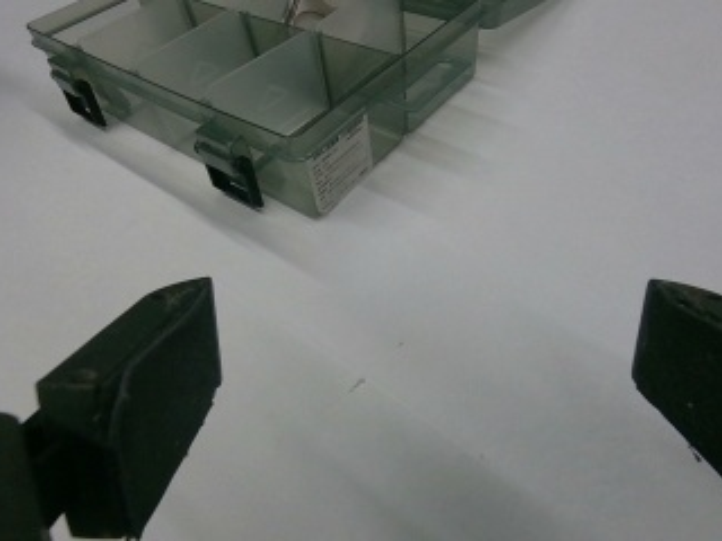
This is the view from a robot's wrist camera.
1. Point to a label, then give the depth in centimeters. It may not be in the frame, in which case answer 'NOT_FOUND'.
(x=341, y=163), 19.1 centimetres
